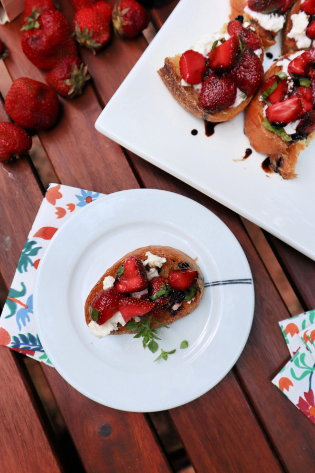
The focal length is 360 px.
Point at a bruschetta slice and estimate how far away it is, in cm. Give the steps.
Position in the image: (144, 290)
Edges: (85, 315), (198, 268)
Size in pixels = sqrt((198 - 85)^2 + (315 - 268)^2) = 122 px
Real size ≈ 10.0 cm
Depth = focal length * real size / size in pixels = 360 * 10.0 / 122 = 29.5 cm
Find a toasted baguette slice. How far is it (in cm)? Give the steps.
Position in the image: (165, 271)
Edges: (85, 302), (201, 271)
Size in pixels = sqrt((201 - 85)^2 + (302 - 271)^2) = 120 px
Real size ≈ 10.3 cm
Depth = focal length * real size / size in pixels = 360 * 10.3 / 120 = 30.9 cm
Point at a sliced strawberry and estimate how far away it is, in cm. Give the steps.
Position in the image: (248, 73)
Edges: (247, 96), (248, 49)
Size in pixels = sqrt((248 - 247)^2 + (96 - 49)^2) = 47 px
Real size ≈ 3.9 cm
Depth = focal length * real size / size in pixels = 360 * 3.9 / 47 = 29.9 cm
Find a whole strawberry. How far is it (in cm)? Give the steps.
Position in the image: (47, 38)
Edges: (42, 10), (52, 68)
Size in pixels = sqrt((52 - 42)^2 + (68 - 10)^2) = 59 px
Real size ≈ 5.2 cm
Depth = focal length * real size / size in pixels = 360 * 5.2 / 59 = 31.7 cm
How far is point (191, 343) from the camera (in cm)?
31.9
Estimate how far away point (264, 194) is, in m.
0.329
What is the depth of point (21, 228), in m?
0.340
